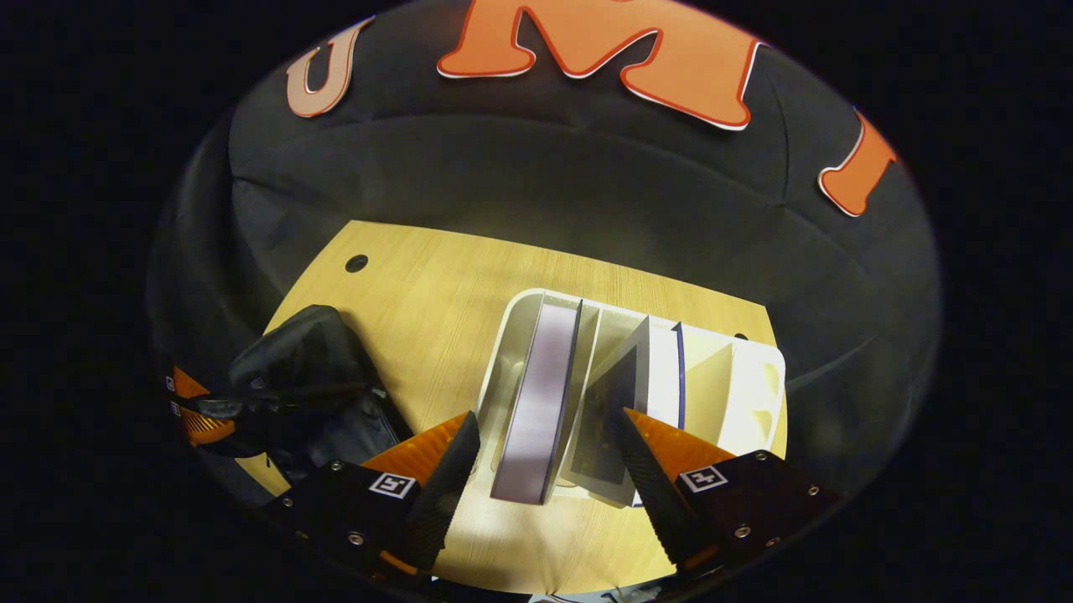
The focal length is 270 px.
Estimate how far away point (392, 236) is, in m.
0.514
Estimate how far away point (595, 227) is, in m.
0.408
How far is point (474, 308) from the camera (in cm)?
42.8
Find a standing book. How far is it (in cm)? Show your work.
Position in the image: (536, 402)
Edge pixels: (517, 394), (565, 406)
Size in pixels = √((565 - 517)² + (406 - 394)²) = 49 px
True size ≈ 2.9 cm
Distance from the camera = focal length · true size / size in pixels = 270 · 2.9 / 49 = 16.0 cm
